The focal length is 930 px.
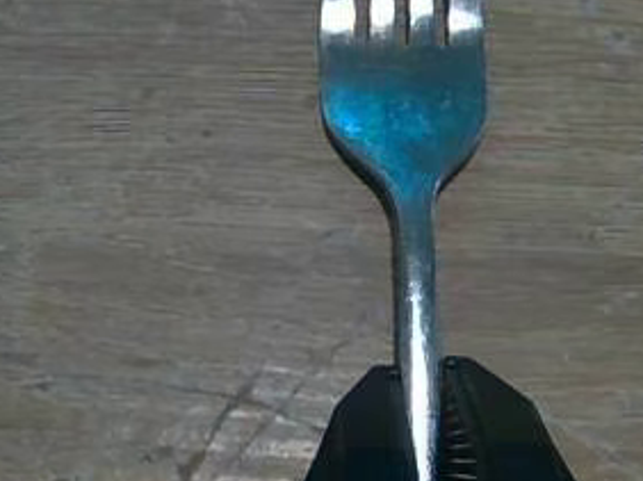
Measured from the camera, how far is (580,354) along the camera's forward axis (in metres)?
0.118

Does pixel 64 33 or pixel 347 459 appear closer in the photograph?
pixel 347 459

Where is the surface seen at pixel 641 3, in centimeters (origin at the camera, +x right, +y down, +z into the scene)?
(5.0, -3.7, 14.7)

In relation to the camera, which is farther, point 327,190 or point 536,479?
point 327,190

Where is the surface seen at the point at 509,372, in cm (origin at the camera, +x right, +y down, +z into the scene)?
(2.4, 1.6, 11.6)

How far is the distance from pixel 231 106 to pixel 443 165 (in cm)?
3.8

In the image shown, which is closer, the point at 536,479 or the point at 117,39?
the point at 536,479

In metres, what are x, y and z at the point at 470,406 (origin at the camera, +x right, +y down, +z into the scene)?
(0.015, 0.016, 0.091)

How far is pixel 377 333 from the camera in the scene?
0.394 feet

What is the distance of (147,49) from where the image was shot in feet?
0.457

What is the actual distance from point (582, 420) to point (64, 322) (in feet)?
0.218

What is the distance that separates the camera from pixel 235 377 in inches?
4.63

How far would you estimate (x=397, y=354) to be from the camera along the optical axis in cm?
10.7

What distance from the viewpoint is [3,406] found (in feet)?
0.375

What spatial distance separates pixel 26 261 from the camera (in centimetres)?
12.3

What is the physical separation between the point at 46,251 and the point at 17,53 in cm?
3.4

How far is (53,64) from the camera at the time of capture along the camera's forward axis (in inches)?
5.41

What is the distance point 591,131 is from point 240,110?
0.050m

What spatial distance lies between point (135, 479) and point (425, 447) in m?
0.038

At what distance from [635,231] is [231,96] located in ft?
0.195

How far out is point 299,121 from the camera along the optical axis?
135 millimetres
